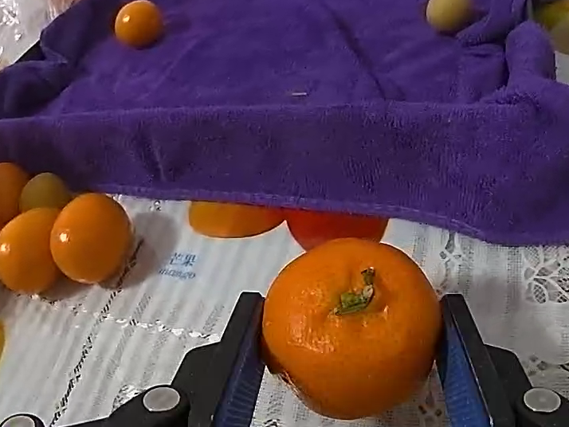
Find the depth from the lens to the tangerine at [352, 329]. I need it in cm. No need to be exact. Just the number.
10
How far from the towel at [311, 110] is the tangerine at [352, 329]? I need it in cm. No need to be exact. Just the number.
8
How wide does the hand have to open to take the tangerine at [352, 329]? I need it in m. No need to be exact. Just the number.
0.04
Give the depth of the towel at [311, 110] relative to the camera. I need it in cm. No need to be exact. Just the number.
16
